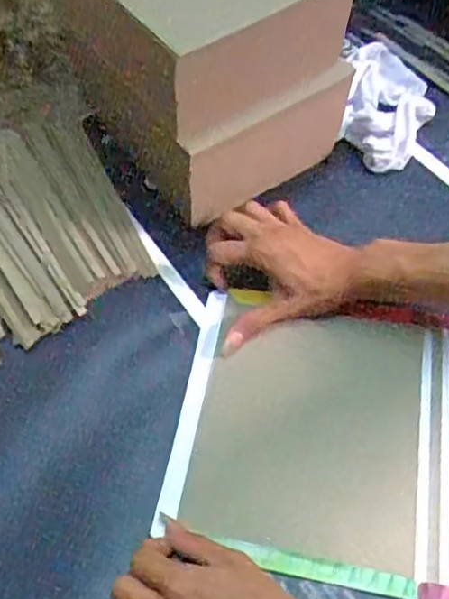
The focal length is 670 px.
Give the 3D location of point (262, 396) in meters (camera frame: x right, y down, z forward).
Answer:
(0.031, 0.078, 0.543)

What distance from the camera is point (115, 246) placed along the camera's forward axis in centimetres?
62.9

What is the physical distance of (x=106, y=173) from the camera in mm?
693

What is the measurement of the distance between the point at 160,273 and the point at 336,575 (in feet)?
0.984

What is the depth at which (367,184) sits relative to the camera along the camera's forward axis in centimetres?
68.9

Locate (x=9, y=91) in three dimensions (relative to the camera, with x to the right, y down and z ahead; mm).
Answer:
(-243, -235, 751)

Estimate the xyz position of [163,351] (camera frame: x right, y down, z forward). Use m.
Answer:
(-0.052, 0.044, 0.565)

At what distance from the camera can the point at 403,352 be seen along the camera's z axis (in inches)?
22.50

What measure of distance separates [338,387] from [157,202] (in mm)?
259

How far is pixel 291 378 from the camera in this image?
0.552 metres

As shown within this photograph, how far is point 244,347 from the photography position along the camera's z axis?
1.823 feet

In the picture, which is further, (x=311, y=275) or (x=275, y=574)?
(x=311, y=275)

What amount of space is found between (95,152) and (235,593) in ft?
1.540

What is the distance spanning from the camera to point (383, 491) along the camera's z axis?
54.6cm

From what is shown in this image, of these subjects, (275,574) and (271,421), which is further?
(271,421)

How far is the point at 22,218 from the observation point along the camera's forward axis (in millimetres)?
643

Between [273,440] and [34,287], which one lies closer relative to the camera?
[273,440]

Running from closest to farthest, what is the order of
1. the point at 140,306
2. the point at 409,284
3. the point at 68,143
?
the point at 409,284, the point at 140,306, the point at 68,143

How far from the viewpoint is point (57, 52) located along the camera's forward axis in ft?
2.497

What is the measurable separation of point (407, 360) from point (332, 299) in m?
0.081

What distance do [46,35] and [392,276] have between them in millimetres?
479

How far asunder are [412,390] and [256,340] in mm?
134

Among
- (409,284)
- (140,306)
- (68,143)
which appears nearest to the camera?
(409,284)
